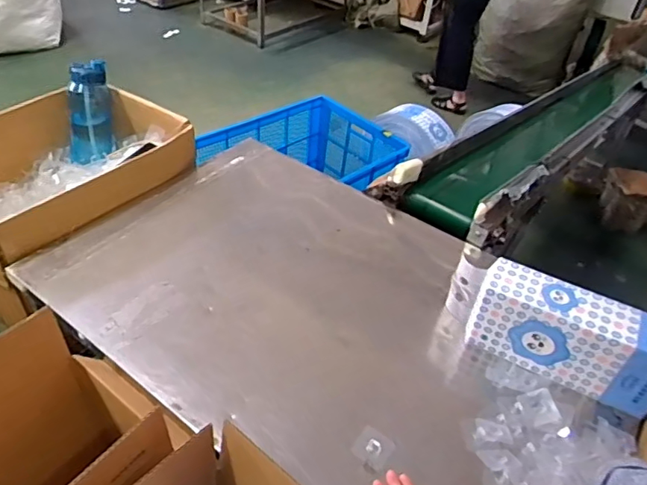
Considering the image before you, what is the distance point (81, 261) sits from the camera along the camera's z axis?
1123 millimetres

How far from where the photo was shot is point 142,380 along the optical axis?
91.8cm

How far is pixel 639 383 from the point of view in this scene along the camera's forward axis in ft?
2.990

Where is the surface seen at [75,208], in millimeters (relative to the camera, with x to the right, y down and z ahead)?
(-573, -79, 1197)

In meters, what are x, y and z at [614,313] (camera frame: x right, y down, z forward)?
(0.516, 0.126, 0.919)

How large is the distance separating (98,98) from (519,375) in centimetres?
137.7

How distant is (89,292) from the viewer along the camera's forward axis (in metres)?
1.055

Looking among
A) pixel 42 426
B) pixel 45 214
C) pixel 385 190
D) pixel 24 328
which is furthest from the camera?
pixel 385 190

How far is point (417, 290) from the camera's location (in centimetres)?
122.6

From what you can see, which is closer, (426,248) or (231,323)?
(231,323)

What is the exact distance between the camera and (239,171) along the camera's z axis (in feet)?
4.711

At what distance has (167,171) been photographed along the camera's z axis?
53.43 inches

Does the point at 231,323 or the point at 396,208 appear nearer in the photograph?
the point at 231,323

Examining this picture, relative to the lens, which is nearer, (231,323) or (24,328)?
(24,328)

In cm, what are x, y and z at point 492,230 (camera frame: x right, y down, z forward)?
(42.3, -3.1, 130.0)

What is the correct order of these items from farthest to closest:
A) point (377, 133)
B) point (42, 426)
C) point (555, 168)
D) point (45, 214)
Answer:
1. point (377, 133)
2. point (555, 168)
3. point (45, 214)
4. point (42, 426)

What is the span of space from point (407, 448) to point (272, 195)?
719 mm

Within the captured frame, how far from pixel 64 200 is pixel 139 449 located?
70.1 centimetres

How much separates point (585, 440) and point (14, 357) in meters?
0.945

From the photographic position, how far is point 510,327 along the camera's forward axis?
3.234 ft

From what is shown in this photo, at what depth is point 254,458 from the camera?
67.6 centimetres

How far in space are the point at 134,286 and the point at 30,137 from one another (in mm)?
709

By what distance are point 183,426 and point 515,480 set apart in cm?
54.9
